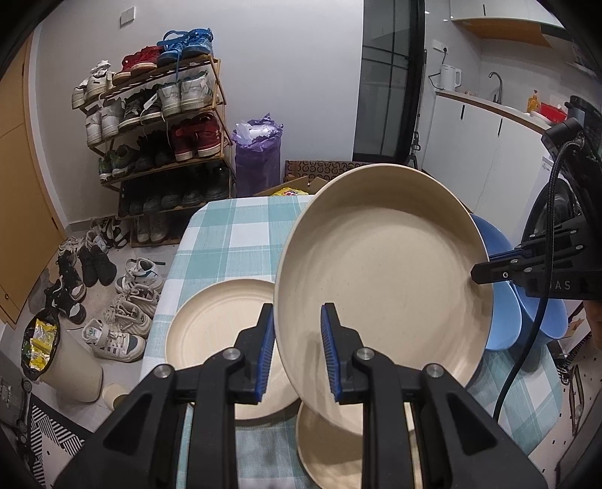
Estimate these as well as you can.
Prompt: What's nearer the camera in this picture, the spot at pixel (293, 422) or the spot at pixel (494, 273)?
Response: Should be the spot at pixel (494, 273).

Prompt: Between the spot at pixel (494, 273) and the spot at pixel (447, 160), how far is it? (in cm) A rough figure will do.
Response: It's about 185 cm.

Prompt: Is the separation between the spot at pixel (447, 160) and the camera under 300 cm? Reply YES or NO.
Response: YES

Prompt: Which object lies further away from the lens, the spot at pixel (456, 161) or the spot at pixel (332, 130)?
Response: the spot at pixel (456, 161)

